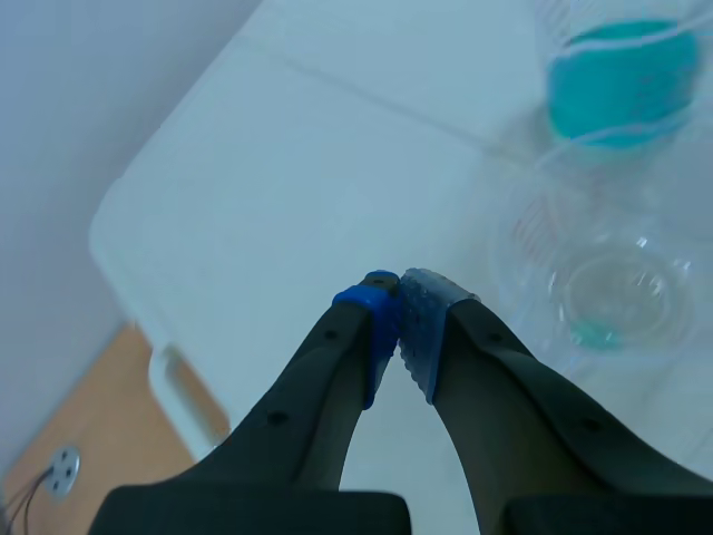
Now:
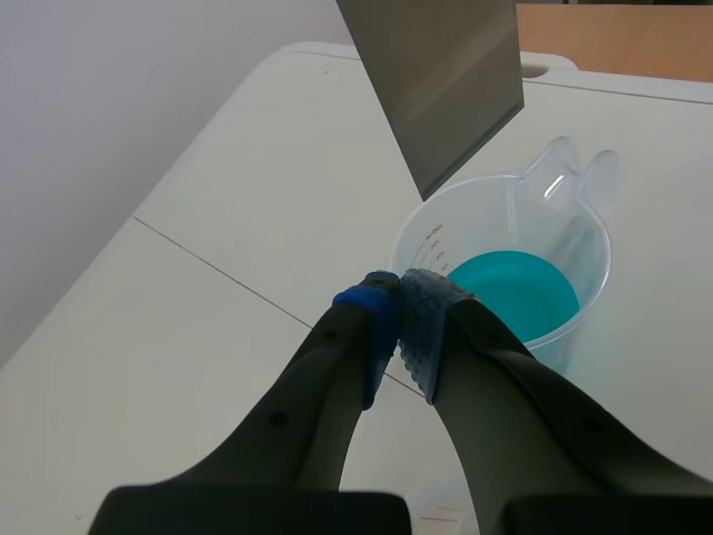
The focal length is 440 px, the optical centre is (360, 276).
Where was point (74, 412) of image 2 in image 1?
[183, 216]
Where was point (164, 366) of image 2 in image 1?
[265, 174]
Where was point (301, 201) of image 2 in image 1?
[397, 26]
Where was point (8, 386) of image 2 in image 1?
[121, 200]
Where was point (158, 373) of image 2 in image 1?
[260, 181]
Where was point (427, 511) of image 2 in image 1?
[517, 269]
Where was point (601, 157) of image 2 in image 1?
out of view
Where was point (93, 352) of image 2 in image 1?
[196, 169]
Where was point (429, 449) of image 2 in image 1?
[522, 222]
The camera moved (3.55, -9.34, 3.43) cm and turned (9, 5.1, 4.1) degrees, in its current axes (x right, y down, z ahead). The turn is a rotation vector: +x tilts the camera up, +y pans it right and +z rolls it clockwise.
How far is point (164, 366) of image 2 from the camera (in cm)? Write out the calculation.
Same point in image 1: (265, 174)
Lens distortion: small
With the camera's turn undone = (265, 174) rotated by (-9, -5.1, -4.1) degrees = (221, 252)
Shift in y = 252 - 366 = -114 px
Pixels from centre = 252 - 276 = -24 px
Depth = (focal length × move down - pixels from centre × move ahead) / shift = (440 × (-9.34) - (-24) × 3.43) / (-114) = (-4109.6 - (-82.32)) / (-114) = -4027.28 / (-114) = 35.3 cm
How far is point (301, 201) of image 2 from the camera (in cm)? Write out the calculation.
Same point in image 1: (397, 26)
Lens distortion: small
With the camera's turn undone = (397, 26) rotated by (-9, -5.1, -4.1) degrees = (342, 110)
Shift in y = 110 - 201 = -91 px
Pixels from centre = 110 - 276 = -166 px
Depth = (focal length × move down - pixels from centre × move ahead) / shift = (440 × (-9.34) - (-166) × 3.43) / (-91) = (-4109.6 - (-569.38)) / (-91) = -3540.22 / (-91) = 38.9 cm
